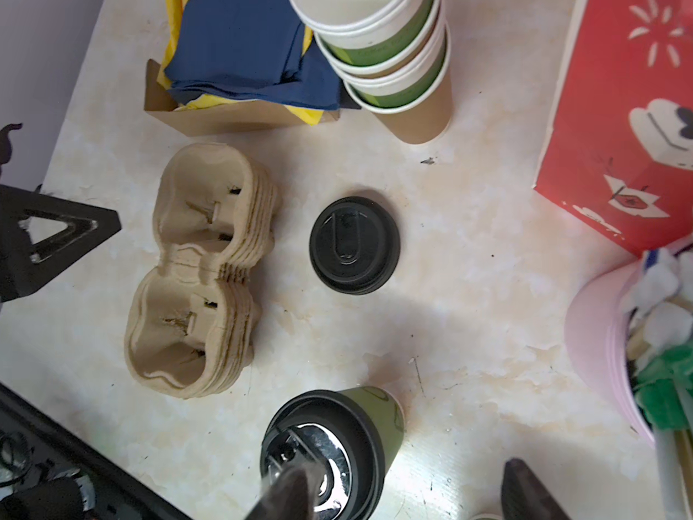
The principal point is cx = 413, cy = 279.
so where's the brown pulp cup carrier relative to the camera? x, y, z please, in cm, axes x forward, y right, z down. Answer: (37.6, -21.0, 4.1)
x, y, z in cm of the black lid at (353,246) relative to the camera (x forward, y right, z down)? Answer: (34.7, -4.6, -2.0)
